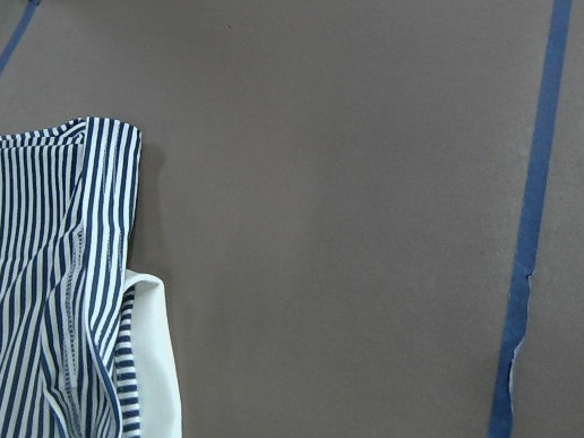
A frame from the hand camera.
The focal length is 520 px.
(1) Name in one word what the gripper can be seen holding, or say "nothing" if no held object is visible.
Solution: Nothing
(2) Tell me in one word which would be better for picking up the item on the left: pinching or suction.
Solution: Pinching
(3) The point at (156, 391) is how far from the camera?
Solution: 277 millimeters
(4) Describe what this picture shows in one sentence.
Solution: A crumpled navy-and-white striped cloth item with a white part lies at the left of a plain grey-brown surface marked with strips of blue tape.
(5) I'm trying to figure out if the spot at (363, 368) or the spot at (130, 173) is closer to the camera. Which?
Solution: the spot at (363, 368)
